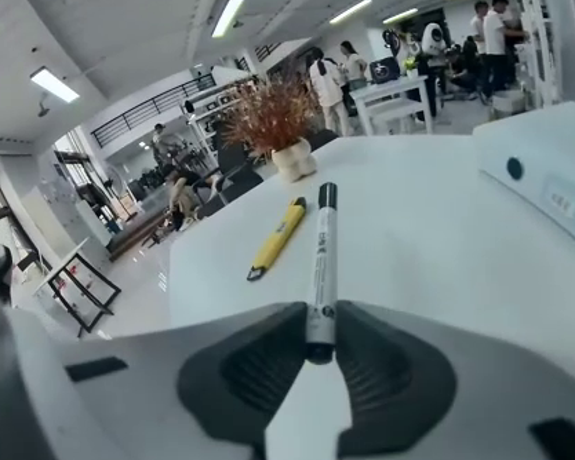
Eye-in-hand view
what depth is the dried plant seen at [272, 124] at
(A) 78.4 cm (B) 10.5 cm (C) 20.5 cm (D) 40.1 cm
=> D
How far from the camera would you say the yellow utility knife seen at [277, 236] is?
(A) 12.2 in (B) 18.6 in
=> A
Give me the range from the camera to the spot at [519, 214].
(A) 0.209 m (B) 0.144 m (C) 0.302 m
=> B
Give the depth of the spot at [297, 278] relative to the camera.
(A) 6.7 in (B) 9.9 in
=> B
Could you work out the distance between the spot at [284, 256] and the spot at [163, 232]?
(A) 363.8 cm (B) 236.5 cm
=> A
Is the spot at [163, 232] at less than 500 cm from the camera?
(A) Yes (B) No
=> A
